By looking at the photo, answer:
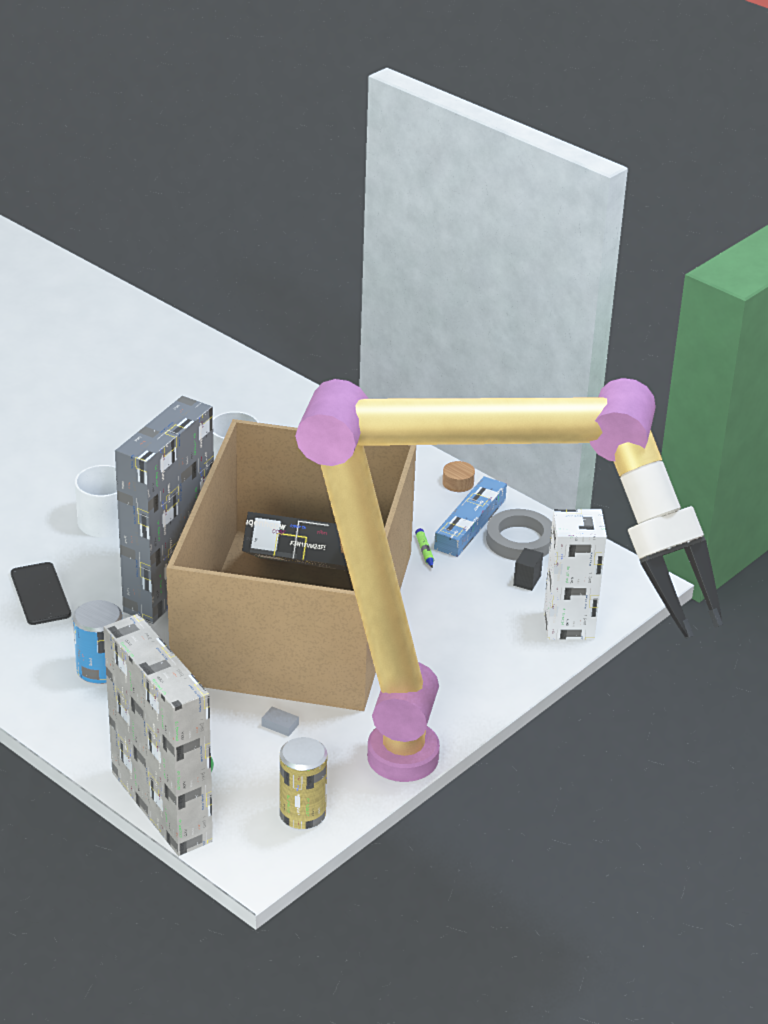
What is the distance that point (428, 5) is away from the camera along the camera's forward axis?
7.606 m

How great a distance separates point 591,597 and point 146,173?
3.560 metres

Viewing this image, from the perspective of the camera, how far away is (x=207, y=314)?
19.218ft

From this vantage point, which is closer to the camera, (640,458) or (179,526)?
(640,458)

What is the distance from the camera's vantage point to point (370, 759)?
3.100m

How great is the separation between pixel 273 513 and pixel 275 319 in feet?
7.832

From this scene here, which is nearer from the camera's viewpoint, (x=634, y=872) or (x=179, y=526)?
(x=179, y=526)

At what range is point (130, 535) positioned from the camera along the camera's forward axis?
3277 mm

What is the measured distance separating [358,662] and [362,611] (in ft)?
0.719

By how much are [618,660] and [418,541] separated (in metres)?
1.305

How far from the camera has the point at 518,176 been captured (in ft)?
14.948

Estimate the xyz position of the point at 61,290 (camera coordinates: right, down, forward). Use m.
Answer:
(-0.629, -0.432, 4.172)

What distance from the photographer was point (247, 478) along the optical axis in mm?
3491

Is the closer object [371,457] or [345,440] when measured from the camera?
[345,440]

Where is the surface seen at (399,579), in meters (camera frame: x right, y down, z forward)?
(0.025, 0.108, 3.418)

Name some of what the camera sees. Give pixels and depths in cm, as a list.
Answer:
- box (159, 733): 286.6 cm
- mug (97, 501): 349.3 cm

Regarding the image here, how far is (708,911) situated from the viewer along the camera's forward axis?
413.2 cm

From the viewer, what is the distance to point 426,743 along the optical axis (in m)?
3.105
